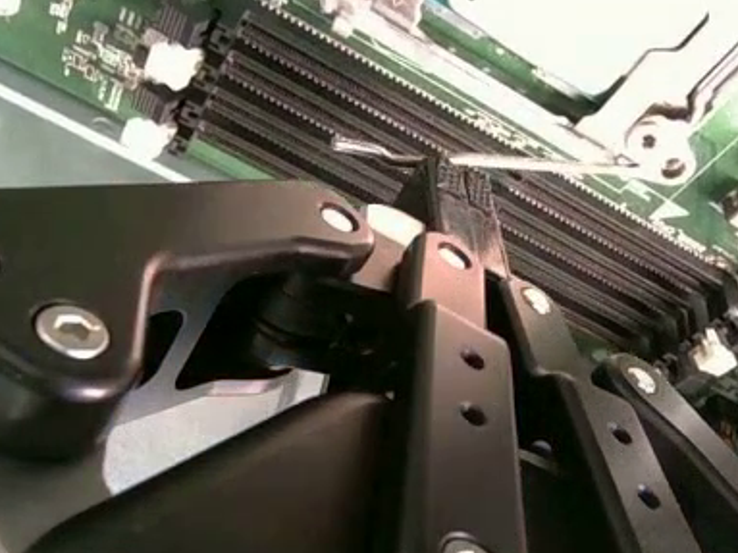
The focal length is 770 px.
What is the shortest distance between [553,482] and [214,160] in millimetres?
130

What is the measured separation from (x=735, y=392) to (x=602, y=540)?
0.547 feet

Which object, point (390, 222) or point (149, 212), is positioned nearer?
point (149, 212)

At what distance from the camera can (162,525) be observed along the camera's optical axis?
6.5cm

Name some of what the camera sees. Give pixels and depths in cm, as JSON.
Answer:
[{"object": "thin metal lever rod", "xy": [555, 168], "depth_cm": 18.0}]

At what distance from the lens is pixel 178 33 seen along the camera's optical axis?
0.154 metres

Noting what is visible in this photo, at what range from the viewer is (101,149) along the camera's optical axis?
18.7 cm

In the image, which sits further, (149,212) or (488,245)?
(488,245)

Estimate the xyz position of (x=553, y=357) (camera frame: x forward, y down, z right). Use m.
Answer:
(0.119, 0.013, 0.029)

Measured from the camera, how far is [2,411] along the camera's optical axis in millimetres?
70

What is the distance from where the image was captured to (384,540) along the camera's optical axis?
0.070 metres

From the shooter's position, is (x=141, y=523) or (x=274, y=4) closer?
(x=141, y=523)

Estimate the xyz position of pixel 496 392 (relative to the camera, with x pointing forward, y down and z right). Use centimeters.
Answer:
(9.5, 1.5, 1.6)

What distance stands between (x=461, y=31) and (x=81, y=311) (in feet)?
0.358

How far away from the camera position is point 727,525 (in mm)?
104

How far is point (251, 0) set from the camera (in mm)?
164

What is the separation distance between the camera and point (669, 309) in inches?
7.96

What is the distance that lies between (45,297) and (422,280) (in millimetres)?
56
